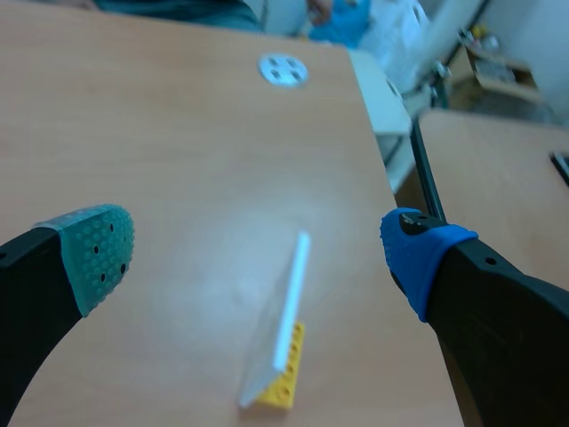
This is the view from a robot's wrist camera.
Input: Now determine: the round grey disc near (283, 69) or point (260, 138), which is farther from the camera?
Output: the round grey disc near (283, 69)
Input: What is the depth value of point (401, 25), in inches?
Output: ~58.2 inches
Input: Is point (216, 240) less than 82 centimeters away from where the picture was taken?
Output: yes
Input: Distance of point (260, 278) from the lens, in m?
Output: ~0.328 meters
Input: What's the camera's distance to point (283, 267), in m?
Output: ~0.339 meters
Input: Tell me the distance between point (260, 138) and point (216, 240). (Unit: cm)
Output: ~15.3 centimeters
